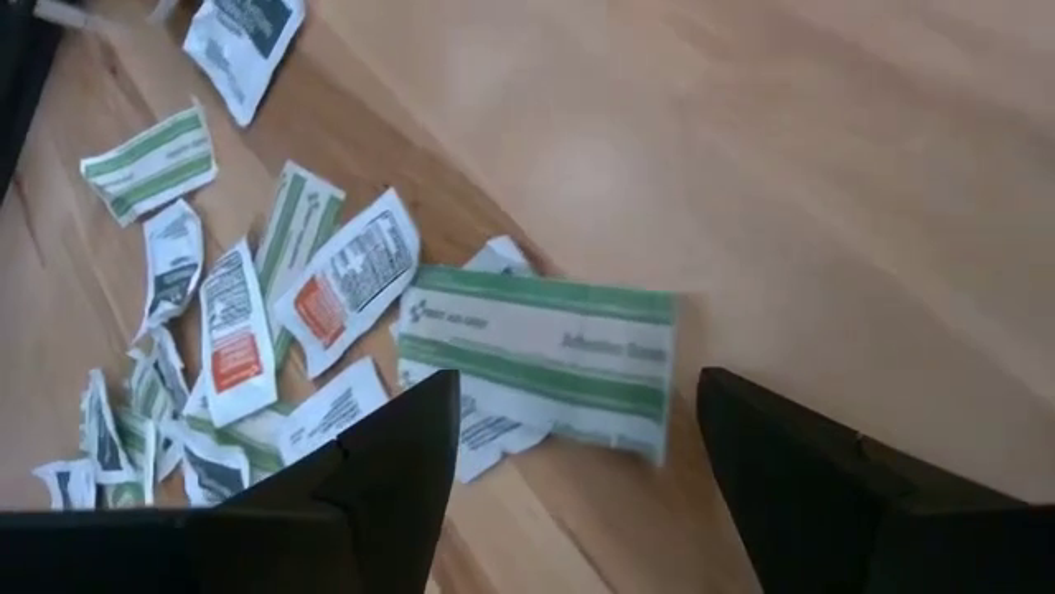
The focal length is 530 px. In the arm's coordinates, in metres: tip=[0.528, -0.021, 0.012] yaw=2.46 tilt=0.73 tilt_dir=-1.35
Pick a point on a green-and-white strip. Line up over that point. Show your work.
Green-and-white strip: at (544, 373)
Going straight down, the gripper lands at: (611, 383)
Offset right in the image ≈ -0.018 m
Offset up in the image ≈ 0.001 m
Image right, in the arm's axes = (cos(yaw), sin(yaw)) = (cos(2.46), sin(2.46)) = (-0.777, 0.630)
Image up, in the arm's axes = (-sin(yaw), cos(yaw)) = (-0.630, -0.777)
Move = offset right * image right + offset up * image up = -0.018 * (-0.777, 0.630) + 0.001 * (-0.630, -0.777) = (0.013, -0.012) m
New position = tip + move = (0.528, -0.021) + (0.013, -0.012) = (0.541, -0.033) m
Length of the move = sqrt(0.013^2 + (-0.012)^2) = 0.018 m
Lined up before moving (within 0.02 m)? 0.018 < 0.02, so yes
